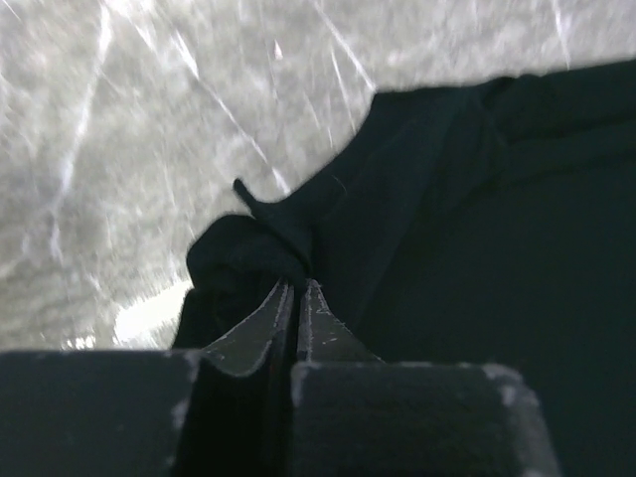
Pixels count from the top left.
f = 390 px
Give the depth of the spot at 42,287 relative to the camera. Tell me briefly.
Close to 22.8 cm.
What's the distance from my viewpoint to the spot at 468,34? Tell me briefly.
The spot at 468,34 sits about 30.4 cm away.
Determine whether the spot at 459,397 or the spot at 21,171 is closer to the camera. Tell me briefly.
The spot at 459,397 is closer.
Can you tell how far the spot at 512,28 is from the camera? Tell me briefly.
It's about 31.2 cm away.
